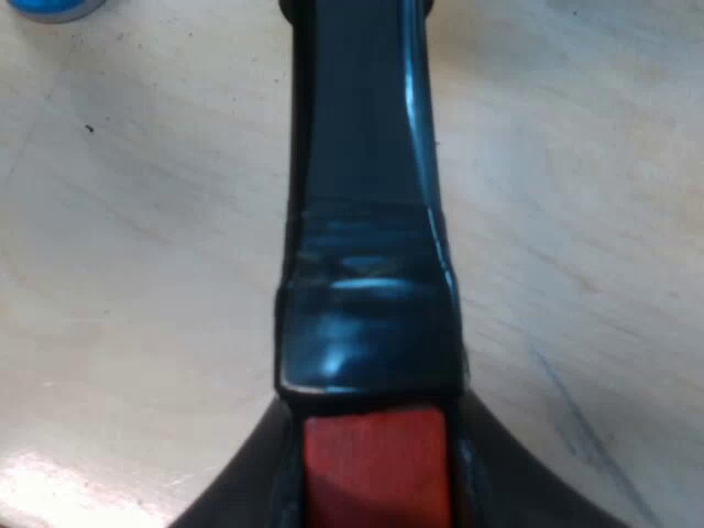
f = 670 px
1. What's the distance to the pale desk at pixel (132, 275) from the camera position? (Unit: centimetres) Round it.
24 centimetres
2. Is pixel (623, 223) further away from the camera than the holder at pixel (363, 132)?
Yes
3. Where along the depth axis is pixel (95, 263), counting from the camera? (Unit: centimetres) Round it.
25 centimetres
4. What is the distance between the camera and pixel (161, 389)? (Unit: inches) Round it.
9 inches
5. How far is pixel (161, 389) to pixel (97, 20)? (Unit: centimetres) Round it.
15 centimetres
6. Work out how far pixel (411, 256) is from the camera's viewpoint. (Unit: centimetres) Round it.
10 centimetres
